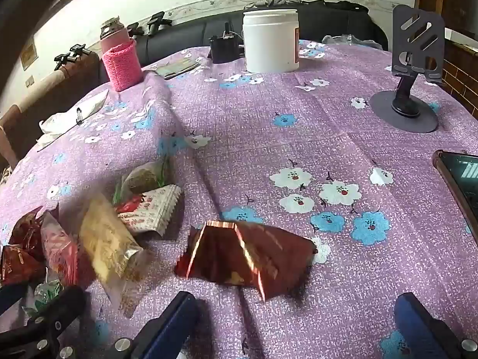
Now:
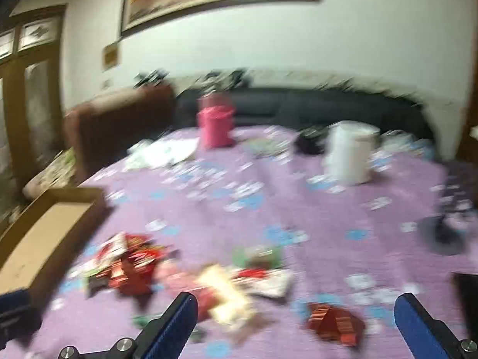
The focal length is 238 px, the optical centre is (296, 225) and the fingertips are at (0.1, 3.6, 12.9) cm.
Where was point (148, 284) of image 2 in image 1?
[43, 262]
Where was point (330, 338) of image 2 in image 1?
[239, 287]
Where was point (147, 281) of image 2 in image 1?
[41, 260]
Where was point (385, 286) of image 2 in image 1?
[333, 178]
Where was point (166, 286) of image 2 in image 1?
[49, 257]
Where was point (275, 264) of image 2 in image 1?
[158, 182]
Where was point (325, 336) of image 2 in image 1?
[227, 285]
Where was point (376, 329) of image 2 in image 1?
[325, 254]
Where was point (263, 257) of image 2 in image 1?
[142, 178]
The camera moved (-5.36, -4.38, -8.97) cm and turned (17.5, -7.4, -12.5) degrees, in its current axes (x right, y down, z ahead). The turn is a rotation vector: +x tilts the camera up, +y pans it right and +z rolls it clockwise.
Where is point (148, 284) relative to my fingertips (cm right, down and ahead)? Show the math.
In image 1: (43, 262)
Lens distortion: too large to triangulate
Estimated depth ≈ 21.4 cm
Right of the camera ≈ -15.9 cm
Down from the camera ≈ 6.4 cm
From the fingertips = (right, down, depth) − fingertips = (-15.9, 6.4, 21.4) − (0.1, 3.6, 12.9) = (-16.0, 2.8, 8.5) cm
Between the fingers? no
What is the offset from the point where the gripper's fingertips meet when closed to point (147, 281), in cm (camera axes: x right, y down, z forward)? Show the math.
In image 1: (41, 260)
Lens distortion: too large to triangulate
Estimated depth ≈ 21.6 cm
Right of the camera ≈ -16.1 cm
Down from the camera ≈ 6.1 cm
From the fingertips = (right, down, depth) − fingertips = (-16.1, 6.1, 21.6) − (0.1, 3.6, 12.9) = (-16.2, 2.5, 8.7) cm
Between the fingers? no
